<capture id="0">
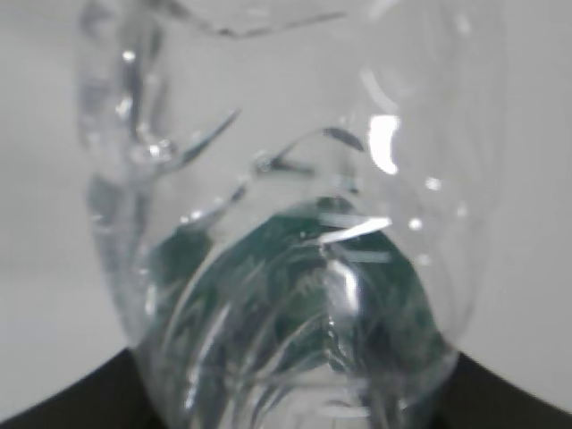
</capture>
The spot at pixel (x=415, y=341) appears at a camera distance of 3.5 in.
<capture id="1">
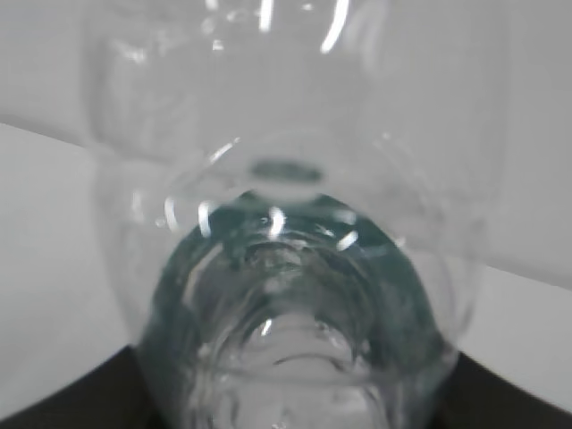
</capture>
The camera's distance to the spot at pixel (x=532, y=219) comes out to 16.0 in.
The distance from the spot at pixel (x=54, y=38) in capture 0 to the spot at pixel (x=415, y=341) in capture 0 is 12.1 in.
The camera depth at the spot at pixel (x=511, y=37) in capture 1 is 12.8 in.
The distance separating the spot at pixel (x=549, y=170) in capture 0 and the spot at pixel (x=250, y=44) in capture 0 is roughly 9.9 in.
